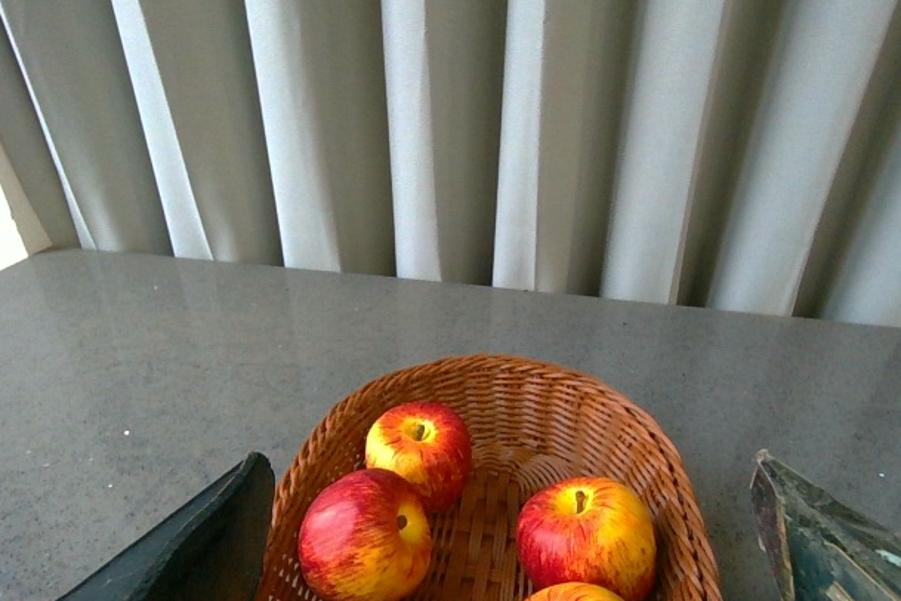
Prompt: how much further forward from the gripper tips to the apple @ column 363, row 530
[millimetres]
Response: ~132 mm

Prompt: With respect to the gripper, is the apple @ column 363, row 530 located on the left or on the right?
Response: left

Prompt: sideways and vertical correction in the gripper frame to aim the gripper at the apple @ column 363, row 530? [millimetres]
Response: left: 54 mm, down: 156 mm

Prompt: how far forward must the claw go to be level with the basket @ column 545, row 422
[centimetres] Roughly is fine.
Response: ~28 cm

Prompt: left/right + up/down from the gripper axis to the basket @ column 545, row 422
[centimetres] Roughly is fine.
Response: right: 6 cm, down: 20 cm

